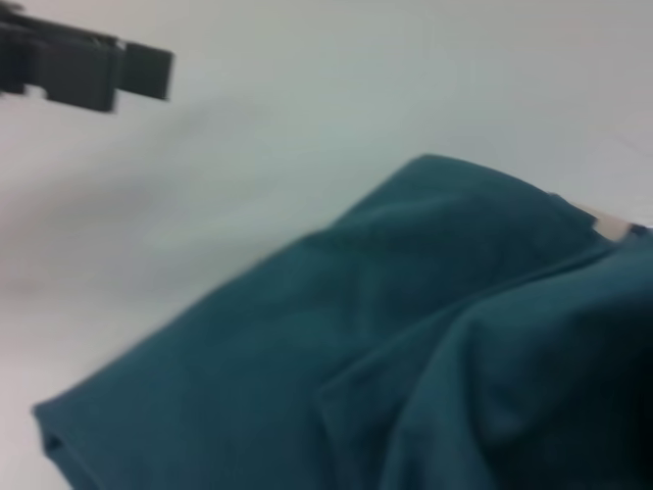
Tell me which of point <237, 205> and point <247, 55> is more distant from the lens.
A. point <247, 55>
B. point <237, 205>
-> A. point <247, 55>
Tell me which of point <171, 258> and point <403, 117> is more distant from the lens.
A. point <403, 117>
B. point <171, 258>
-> A. point <403, 117>
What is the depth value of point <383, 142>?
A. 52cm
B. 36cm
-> B. 36cm
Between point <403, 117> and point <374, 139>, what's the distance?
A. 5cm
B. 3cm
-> B. 3cm
